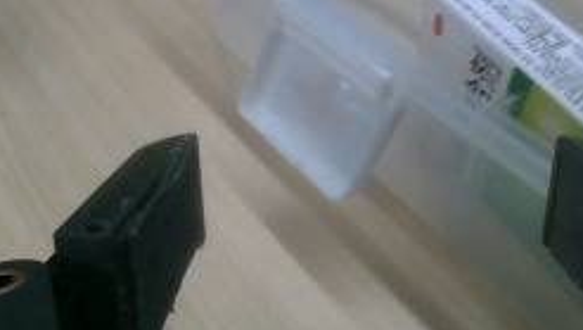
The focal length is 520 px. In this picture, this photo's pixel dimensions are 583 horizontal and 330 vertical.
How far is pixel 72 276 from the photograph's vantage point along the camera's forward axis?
0.07 m

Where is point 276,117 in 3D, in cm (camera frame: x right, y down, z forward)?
(-0.6, -2.0, 21.7)

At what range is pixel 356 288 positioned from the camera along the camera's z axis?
23.0cm

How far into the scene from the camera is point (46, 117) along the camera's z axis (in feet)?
1.01

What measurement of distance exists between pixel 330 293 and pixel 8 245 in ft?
0.53

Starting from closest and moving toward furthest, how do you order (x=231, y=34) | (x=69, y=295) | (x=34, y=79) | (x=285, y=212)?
(x=69, y=295)
(x=285, y=212)
(x=231, y=34)
(x=34, y=79)

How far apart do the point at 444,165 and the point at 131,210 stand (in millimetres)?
146

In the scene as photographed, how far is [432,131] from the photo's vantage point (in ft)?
0.61

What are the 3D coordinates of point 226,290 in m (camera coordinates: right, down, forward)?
(-0.029, 0.056, 0.238)

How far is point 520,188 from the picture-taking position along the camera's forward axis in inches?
6.59

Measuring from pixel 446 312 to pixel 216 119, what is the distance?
0.511 ft

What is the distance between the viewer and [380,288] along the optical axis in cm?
22.8

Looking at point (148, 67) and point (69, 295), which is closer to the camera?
point (69, 295)

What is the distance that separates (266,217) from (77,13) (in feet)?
0.70

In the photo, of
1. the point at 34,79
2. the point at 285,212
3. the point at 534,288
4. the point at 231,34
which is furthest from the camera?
the point at 34,79

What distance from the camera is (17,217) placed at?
0.901ft

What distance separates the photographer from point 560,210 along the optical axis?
9.3 cm

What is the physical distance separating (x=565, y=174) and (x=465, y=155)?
8.8 cm

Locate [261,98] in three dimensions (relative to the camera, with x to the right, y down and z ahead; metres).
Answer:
(-0.012, -0.029, 0.220)

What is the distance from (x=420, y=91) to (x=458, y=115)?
14 mm

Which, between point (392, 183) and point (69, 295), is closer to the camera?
point (69, 295)

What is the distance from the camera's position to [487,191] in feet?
0.59
